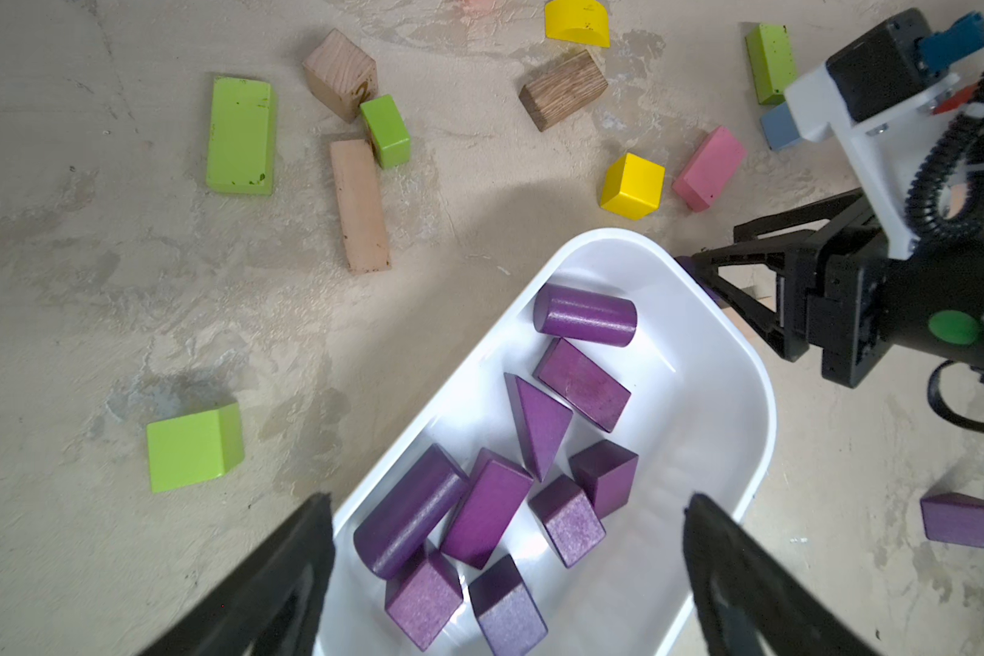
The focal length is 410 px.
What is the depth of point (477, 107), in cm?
27.9
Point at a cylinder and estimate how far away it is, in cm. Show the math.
Position in the image: (573, 313)
Edges: (580, 339), (590, 291)
Apparent size = √((590 - 580)² + (339 - 291)²) = 49 px
Actual size ≈ 2.8 cm
Depth = focal length × actual size / apparent size = 410 × 2.8 / 49 = 23.4 cm
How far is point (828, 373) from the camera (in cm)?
20.1
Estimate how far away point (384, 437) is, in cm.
23.7
